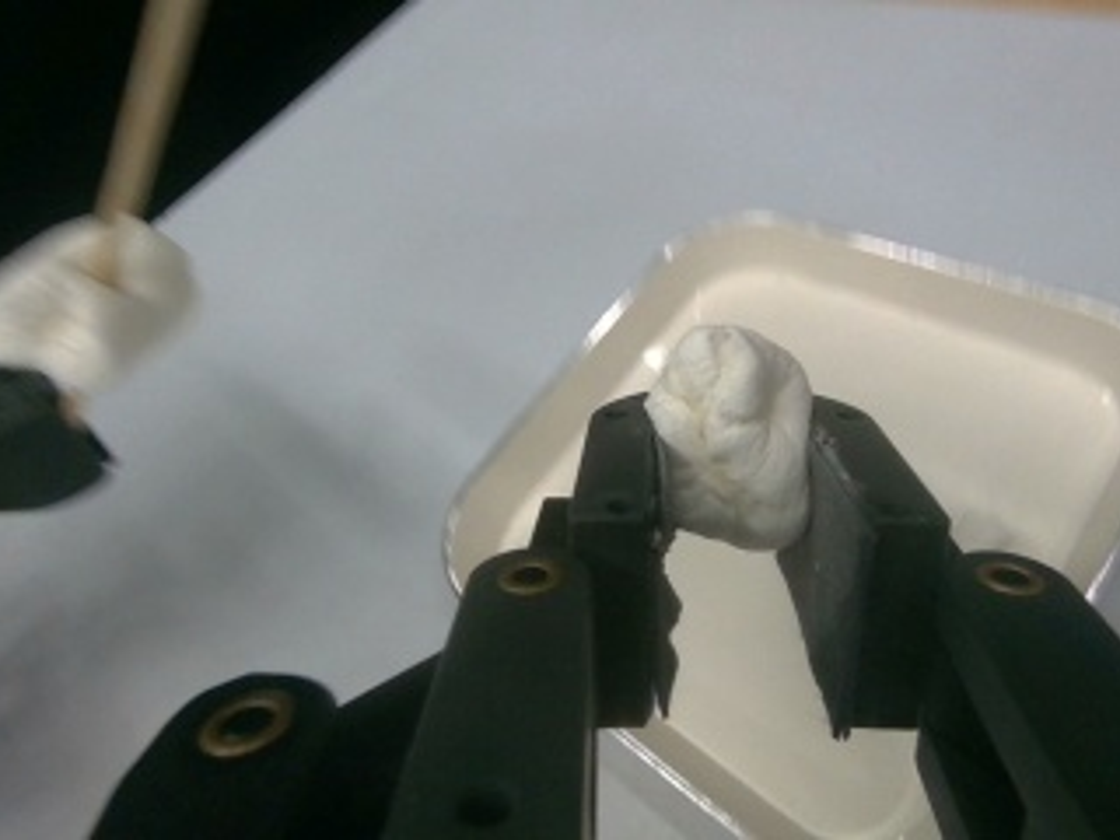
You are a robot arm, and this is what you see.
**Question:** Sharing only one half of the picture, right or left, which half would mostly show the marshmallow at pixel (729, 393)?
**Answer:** Right.

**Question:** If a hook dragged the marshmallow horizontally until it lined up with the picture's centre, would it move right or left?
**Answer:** Left.

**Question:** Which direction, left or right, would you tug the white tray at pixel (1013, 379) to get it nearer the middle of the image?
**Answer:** Left.

